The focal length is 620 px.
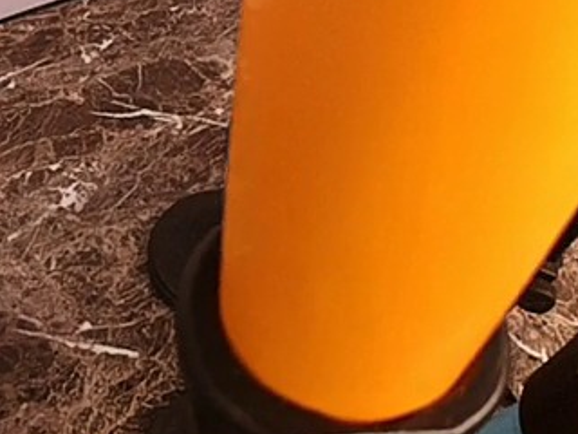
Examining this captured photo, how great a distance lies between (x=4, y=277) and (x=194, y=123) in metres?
0.213

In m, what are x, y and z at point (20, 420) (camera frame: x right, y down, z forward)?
(-0.168, 0.124, 0.347)

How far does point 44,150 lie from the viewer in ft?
1.573

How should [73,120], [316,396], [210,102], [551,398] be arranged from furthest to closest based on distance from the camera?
1. [210,102]
2. [73,120]
3. [551,398]
4. [316,396]

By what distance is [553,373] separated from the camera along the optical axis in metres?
0.194

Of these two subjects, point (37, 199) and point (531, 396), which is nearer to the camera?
point (531, 396)

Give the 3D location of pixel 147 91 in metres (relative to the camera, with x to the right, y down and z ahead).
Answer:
(-0.128, -0.114, 0.547)

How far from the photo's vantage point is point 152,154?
1.646 feet

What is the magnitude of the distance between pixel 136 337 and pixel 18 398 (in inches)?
3.52

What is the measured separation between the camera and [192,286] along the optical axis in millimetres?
75

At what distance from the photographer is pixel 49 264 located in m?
0.419

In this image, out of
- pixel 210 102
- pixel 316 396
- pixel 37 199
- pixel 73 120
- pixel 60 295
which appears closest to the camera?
pixel 316 396

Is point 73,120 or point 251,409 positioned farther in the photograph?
point 73,120

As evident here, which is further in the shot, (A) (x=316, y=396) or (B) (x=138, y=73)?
(B) (x=138, y=73)

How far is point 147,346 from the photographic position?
1.311 ft

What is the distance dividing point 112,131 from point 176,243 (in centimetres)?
13.4

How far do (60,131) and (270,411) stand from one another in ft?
1.562

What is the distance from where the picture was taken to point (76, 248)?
43.3 centimetres

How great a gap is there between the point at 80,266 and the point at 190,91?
209 mm

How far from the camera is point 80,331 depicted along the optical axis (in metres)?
0.394

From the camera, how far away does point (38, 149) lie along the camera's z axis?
48.0cm

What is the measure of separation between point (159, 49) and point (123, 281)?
26.4cm

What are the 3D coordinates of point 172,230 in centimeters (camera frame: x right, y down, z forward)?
(-8.4, 0.9, 44.4)
